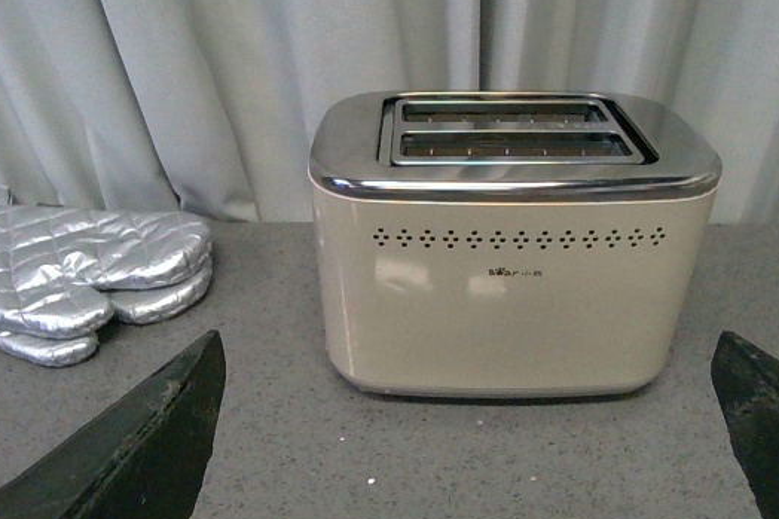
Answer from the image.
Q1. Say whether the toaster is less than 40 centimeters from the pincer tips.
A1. Yes

